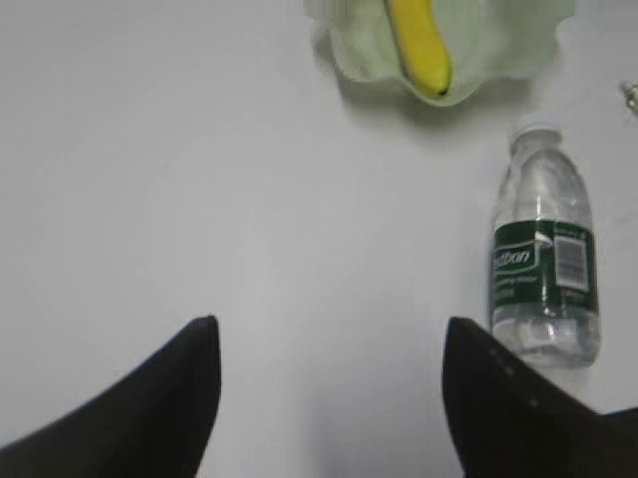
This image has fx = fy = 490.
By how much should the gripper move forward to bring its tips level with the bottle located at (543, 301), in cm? 15.0 centimetres
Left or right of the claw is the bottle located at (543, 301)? right
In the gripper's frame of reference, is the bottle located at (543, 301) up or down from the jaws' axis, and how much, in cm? down by 6.9 centimetres
